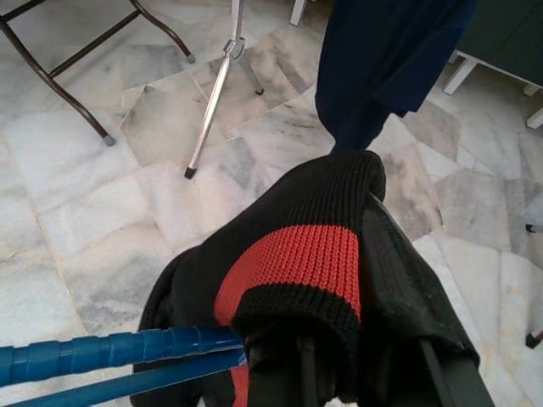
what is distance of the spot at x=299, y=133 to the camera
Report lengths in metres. about 1.218 m
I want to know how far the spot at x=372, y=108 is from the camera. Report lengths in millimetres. about 753 mm
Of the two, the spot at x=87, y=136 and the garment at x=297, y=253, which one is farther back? the spot at x=87, y=136
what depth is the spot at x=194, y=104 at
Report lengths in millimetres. about 1186 mm
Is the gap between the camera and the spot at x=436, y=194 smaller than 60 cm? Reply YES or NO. NO
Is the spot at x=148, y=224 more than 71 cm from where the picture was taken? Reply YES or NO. YES
